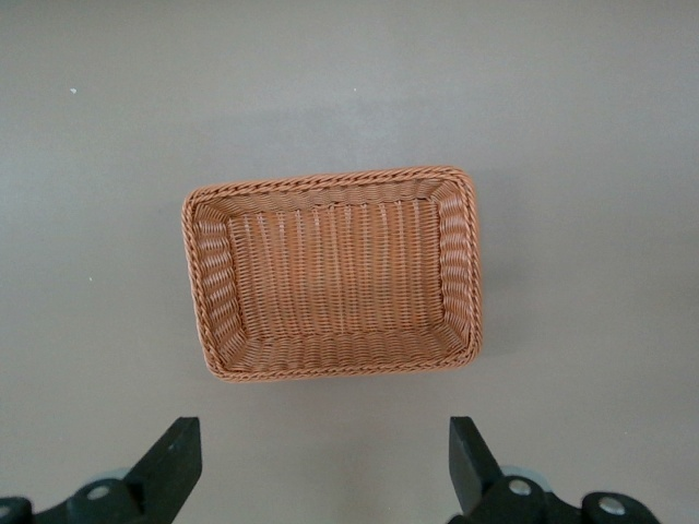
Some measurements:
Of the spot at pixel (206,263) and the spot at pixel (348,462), the spot at pixel (206,263) is higher.
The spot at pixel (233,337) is 1.7cm above the table.
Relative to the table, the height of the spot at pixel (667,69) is 0.0cm.
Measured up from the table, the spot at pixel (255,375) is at 5.3cm.
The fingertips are 39.8cm off the table.
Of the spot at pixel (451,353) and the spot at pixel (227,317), the spot at pixel (227,317) is lower.
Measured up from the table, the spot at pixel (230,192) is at 5.4cm.
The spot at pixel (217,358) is 5.4cm above the table.
